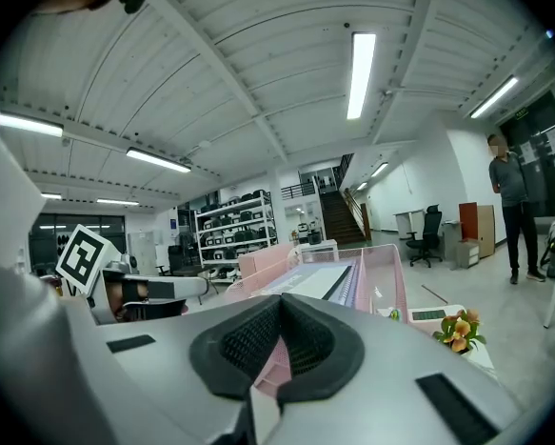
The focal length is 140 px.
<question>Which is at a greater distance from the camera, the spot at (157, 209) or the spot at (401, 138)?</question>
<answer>spot at (157, 209)</answer>
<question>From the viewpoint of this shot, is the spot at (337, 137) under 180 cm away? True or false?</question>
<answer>False.</answer>
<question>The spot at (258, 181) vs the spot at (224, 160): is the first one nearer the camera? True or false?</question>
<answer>False.</answer>
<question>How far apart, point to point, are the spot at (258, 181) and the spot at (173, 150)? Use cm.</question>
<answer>339</answer>
